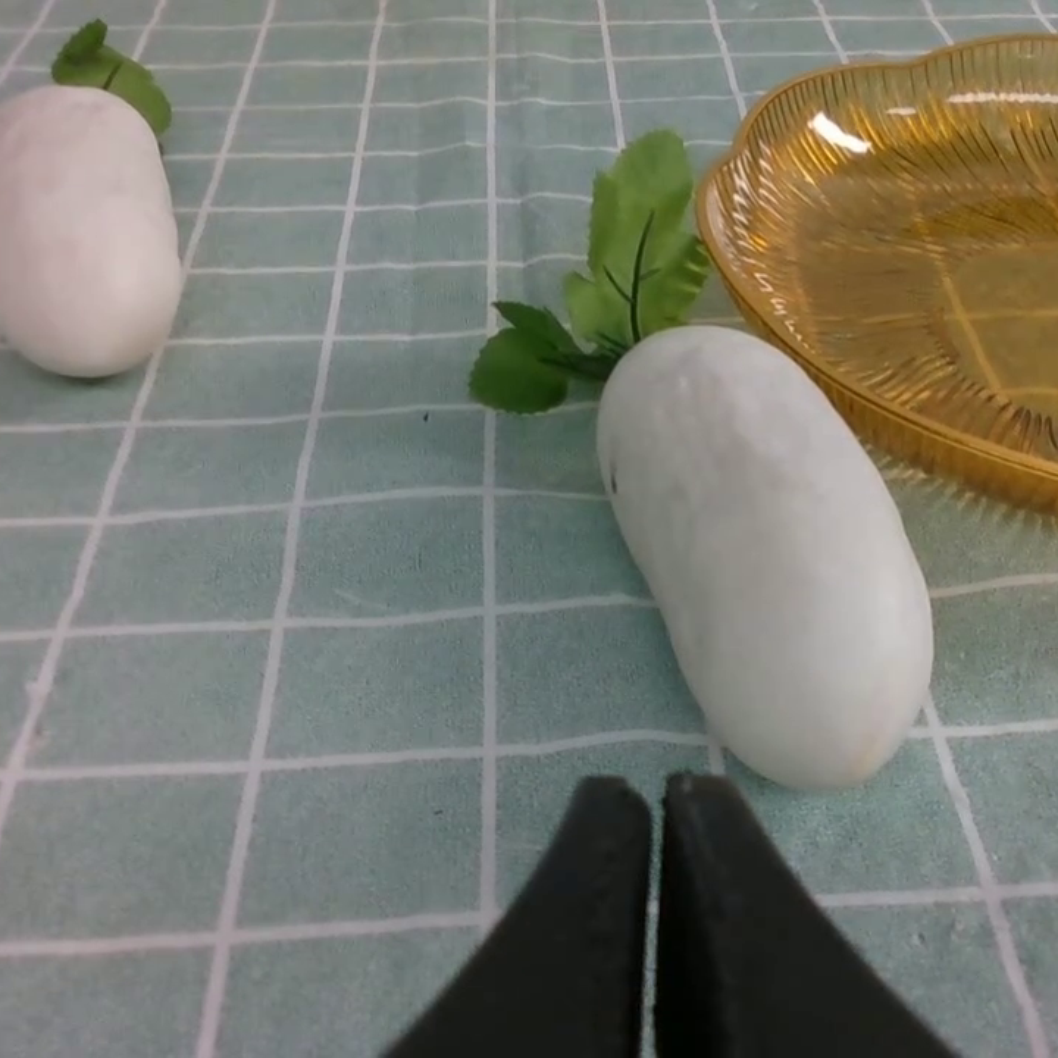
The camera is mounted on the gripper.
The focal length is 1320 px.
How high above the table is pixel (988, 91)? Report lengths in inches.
1.2
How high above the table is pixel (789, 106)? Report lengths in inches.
1.3
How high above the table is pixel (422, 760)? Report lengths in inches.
0.0
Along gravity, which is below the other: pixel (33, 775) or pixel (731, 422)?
pixel (33, 775)
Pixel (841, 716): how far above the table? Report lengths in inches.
1.3
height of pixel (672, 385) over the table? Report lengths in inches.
1.9
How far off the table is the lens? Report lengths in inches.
8.4
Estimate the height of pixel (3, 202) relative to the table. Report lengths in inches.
1.8
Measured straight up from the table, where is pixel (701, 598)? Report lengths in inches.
1.4
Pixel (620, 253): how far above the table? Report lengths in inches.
1.7
